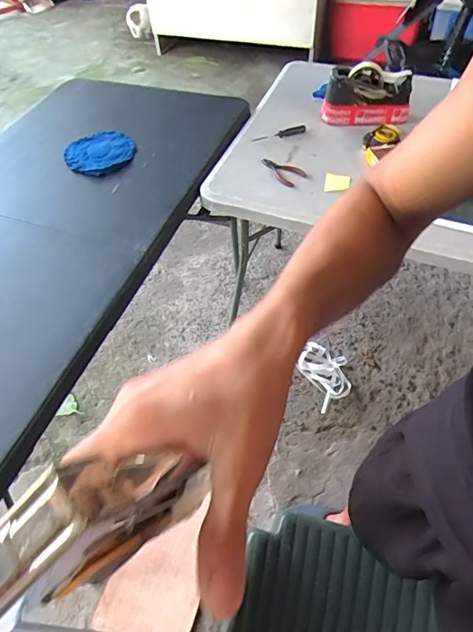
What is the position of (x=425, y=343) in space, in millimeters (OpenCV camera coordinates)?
(683, 98, 1438)

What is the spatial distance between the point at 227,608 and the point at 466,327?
1607 millimetres

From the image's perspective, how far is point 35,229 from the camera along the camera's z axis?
0.850m

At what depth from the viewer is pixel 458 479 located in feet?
1.216

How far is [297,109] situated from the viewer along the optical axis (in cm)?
106.8

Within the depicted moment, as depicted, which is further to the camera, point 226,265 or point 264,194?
point 226,265

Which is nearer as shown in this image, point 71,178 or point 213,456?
point 213,456

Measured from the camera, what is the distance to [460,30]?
1643mm

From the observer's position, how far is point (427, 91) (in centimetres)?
107.4

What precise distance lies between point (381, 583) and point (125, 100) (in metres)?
1.329

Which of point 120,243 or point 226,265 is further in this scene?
point 226,265

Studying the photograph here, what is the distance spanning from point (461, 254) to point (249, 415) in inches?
27.18

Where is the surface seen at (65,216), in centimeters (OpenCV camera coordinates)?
(-35.5, -20.6, 82.5)

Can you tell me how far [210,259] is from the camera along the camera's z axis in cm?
176.2

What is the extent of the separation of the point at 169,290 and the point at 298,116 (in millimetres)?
886

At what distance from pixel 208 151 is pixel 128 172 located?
204 mm

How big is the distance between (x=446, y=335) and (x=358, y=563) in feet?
3.206

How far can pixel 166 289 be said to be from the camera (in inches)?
66.42

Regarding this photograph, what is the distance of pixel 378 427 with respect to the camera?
129.1 cm

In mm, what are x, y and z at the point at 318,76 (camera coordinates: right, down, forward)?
(239, -694, 1155)

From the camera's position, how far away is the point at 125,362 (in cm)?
147.5

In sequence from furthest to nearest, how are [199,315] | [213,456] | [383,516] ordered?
[199,315], [383,516], [213,456]

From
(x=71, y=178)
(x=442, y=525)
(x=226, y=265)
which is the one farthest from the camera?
(x=226, y=265)
